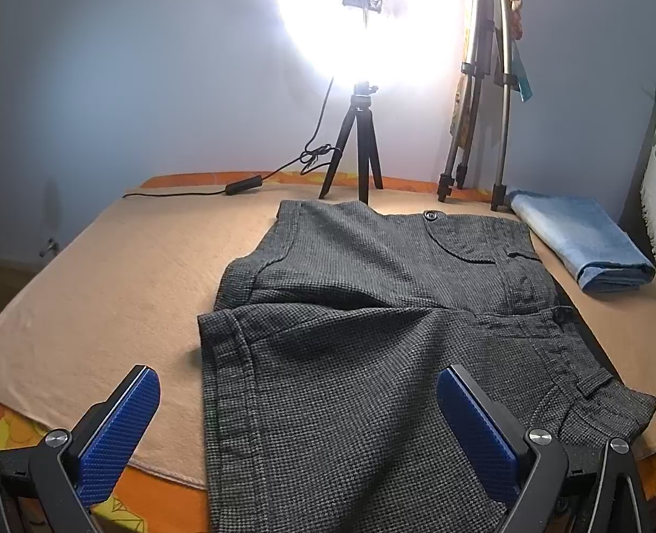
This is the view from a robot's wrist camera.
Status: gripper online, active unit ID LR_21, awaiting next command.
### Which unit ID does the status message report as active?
The active unit ID is LR_21.

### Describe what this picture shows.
A gripper with two blue-padded fingers faces a dark grey garment spread on a tan cloth, with tripods, a bright light and folded blue fabric behind it.

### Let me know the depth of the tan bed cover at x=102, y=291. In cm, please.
34.1 cm

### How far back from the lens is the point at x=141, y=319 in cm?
30.9 cm

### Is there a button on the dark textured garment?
Yes, there is a button near its top edge.

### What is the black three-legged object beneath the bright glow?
It is a small tripod stand.

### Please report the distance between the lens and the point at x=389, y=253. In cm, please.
36.4 cm

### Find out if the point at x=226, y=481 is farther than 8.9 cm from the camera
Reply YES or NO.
YES

